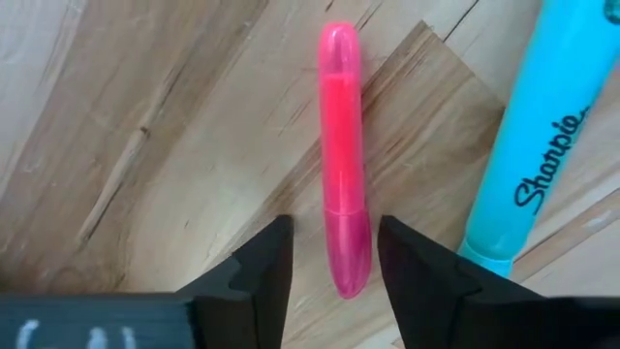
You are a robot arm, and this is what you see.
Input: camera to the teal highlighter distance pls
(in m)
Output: 0.068 meters or so.
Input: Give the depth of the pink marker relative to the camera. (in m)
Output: It's roughly 0.085 meters from the lens.
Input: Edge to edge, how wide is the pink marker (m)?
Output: It measures about 0.011 meters.
